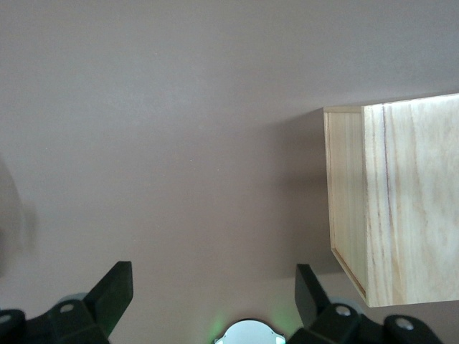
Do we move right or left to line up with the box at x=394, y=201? right
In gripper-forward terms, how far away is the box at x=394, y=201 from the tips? ~27.0 centimeters
